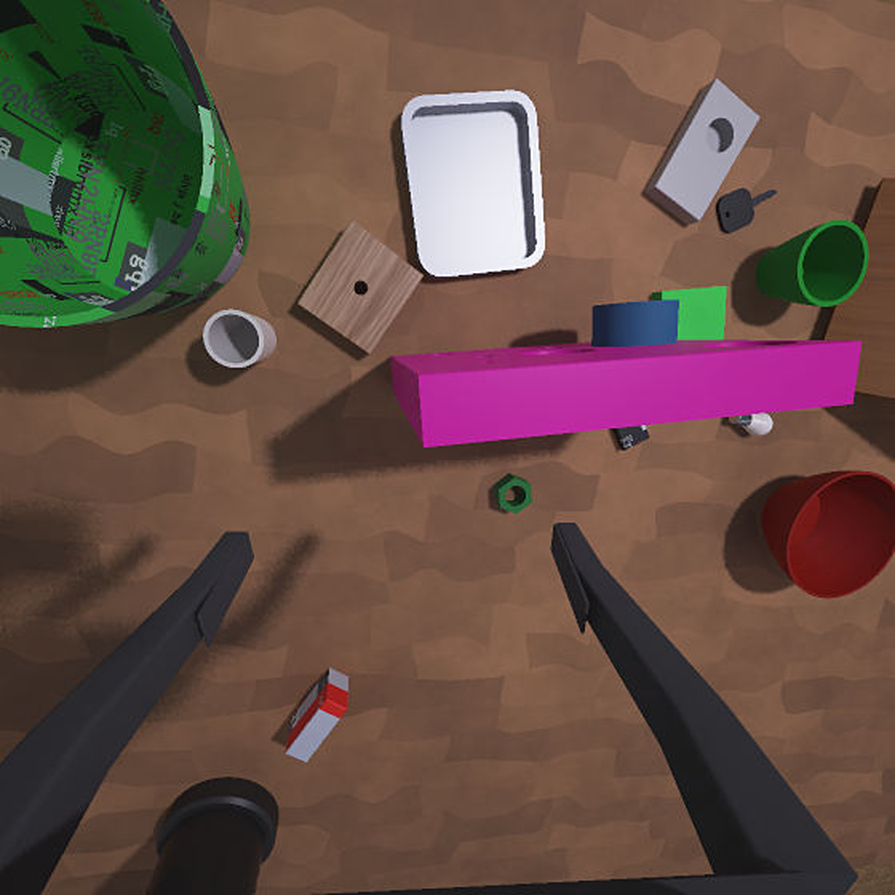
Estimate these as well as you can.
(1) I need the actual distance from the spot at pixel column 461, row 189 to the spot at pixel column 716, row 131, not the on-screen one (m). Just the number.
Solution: 0.192
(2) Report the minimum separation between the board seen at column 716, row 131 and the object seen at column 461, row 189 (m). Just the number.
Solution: 0.083
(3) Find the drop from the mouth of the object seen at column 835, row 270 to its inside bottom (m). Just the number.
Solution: 0.039
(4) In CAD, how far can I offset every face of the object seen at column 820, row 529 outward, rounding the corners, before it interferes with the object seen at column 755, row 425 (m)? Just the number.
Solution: 0.049
